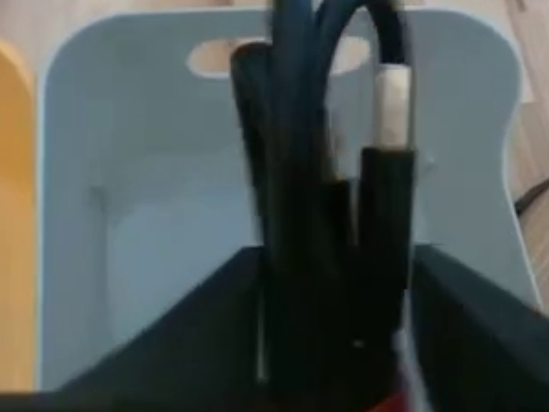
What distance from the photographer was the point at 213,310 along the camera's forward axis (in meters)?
0.076

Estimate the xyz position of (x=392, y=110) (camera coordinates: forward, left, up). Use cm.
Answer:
(9.2, -1.8, 1.5)

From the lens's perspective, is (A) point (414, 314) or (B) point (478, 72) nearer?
(A) point (414, 314)

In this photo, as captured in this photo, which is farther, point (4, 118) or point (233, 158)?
point (233, 158)

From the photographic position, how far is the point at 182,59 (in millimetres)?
179

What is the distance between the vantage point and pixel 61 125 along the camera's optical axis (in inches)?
6.38

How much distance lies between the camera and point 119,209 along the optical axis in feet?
0.725

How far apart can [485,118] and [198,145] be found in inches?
4.13

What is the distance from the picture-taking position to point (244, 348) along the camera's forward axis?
0.260 ft

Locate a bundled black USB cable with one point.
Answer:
(315, 184)

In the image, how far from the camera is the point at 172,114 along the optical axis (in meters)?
0.206

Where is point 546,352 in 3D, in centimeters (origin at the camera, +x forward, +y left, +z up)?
(6.7, -3.1, -1.7)

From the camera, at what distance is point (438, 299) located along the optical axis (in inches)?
3.51

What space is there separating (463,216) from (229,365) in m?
0.152

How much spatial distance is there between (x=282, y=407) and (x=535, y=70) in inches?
9.36

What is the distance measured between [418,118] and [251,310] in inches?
6.01

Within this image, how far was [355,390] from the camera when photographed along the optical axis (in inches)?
3.81
